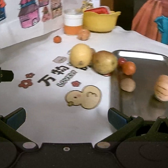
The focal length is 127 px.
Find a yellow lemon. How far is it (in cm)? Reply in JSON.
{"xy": [80, 55], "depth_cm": 27.5}
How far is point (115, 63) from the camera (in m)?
0.251
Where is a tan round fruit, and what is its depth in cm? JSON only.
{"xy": [84, 34], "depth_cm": 44.3}
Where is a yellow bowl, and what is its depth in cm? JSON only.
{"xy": [100, 20], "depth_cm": 48.1}
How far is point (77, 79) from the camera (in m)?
0.269
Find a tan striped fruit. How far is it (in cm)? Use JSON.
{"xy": [164, 88], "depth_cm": 17.2}
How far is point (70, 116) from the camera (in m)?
0.192
